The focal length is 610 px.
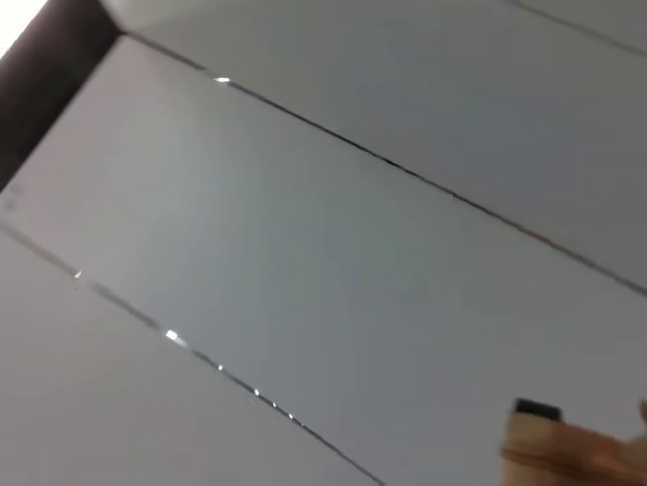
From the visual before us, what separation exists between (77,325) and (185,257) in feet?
0.604

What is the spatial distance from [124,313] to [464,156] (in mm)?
541

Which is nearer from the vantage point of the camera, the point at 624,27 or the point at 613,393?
the point at 624,27

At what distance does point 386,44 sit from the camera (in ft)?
2.535

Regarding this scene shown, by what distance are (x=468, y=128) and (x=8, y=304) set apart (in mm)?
718

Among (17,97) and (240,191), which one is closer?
(240,191)

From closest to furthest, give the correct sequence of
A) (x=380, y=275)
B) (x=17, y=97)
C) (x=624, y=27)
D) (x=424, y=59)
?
(x=624, y=27), (x=424, y=59), (x=380, y=275), (x=17, y=97)

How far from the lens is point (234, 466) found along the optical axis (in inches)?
32.62

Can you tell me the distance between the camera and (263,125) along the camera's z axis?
0.975m

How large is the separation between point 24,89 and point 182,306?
106.5 cm

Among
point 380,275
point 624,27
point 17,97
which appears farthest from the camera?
point 17,97

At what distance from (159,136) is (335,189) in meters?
0.304

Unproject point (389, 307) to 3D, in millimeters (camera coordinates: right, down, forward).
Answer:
(84, 90, 869)

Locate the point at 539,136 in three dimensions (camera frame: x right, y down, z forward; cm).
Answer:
(25.3, -13.1, 74.6)

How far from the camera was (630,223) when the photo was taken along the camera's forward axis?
77.0 centimetres

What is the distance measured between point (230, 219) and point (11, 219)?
35.4 cm

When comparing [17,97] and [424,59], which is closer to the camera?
[424,59]

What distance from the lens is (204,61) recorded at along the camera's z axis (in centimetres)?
98.5

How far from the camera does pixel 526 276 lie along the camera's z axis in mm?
860

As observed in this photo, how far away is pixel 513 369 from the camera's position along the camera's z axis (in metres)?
0.826

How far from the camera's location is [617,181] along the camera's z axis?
73.2cm

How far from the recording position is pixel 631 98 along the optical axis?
645mm

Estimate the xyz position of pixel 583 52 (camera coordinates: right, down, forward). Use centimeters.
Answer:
(26.1, -19.8, 63.7)
